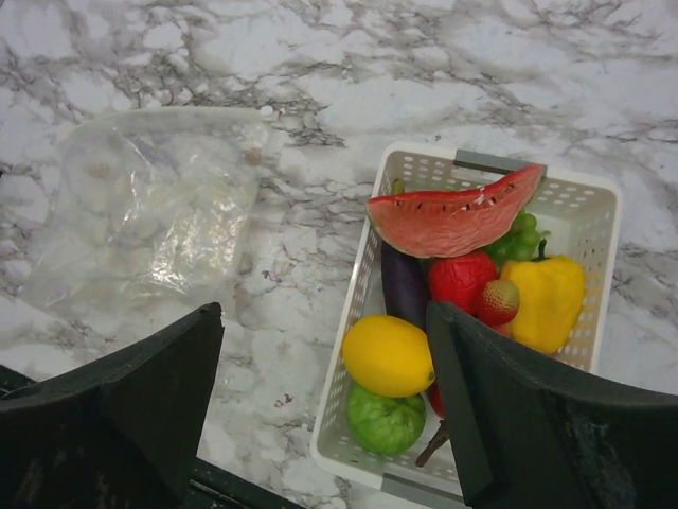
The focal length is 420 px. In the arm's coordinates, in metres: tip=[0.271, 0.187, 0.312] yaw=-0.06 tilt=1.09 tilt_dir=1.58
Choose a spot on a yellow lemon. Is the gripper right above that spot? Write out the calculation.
Yellow lemon: at (385, 350)
Going straight down, the gripper lands at: (369, 332)
Error right in the image ≈ 0.013 m
Error up in the image ≈ -0.015 m
Image right, in the arm's axes = (cos(yaw), sin(yaw)) = (cos(-0.06), sin(-0.06)) = (0.998, -0.060)
Image up, in the arm's axes = (-sin(yaw), cos(yaw)) = (0.060, 0.998)
Move = error right · image right + error up · image up = 0.013 · (0.998, -0.060) + (-0.015) · (0.060, 0.998) = (0.012, -0.016) m
Goal = tip + move = (0.271, 0.187) + (0.012, -0.016) = (0.283, 0.171) m
Distance to move = √(0.012² + (-0.016)²) = 0.02000 m
Lined up (within 0.02 m)? 0.02000 ≥ 0.02, so no
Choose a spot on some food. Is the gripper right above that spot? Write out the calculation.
Food: at (385, 424)
Going straight down, the gripper lands at: (369, 332)
Error right in the image ≈ 0.011 m
Error up in the image ≈ -0.077 m
Image right, in the arm's axes = (cos(yaw), sin(yaw)) = (cos(-0.06), sin(-0.06)) = (0.998, -0.060)
Image up, in the arm's axes = (-sin(yaw), cos(yaw)) = (0.060, 0.998)
Move = error right · image right + error up · image up = 0.011 · (0.998, -0.060) + (-0.077) · (0.060, 0.998) = (0.006, -0.078) m
Goal = tip + move = (0.271, 0.187) + (0.006, -0.078) = (0.277, 0.109) m
Distance to move = √(0.006² + (-0.078)²) = 0.078 m
Lined up (within 0.02 m)? 0.078 ≥ 0.02, so no
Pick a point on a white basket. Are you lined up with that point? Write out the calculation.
White basket: at (575, 206)
Going straight down, the gripper lands at: (369, 332)
Error right in the image ≈ 0.197 m
Error up in the image ≈ 0.117 m
Image right, in the arm's axes = (cos(yaw), sin(yaw)) = (cos(-0.06), sin(-0.06)) = (0.998, -0.060)
Image up, in the arm's axes = (-sin(yaw), cos(yaw)) = (0.060, 0.998)
Move = error right · image right + error up · image up = 0.197 · (0.998, -0.060) + 0.117 · (0.060, 0.998) = (0.204, 0.105) m
Goal = tip + move = (0.271, 0.187) + (0.204, 0.105) = (0.475, 0.292) m
Distance to move = √(0.204² + 0.105²) = 0.229 m
Lined up (within 0.02 m)? 0.229 ≥ 0.02, so no
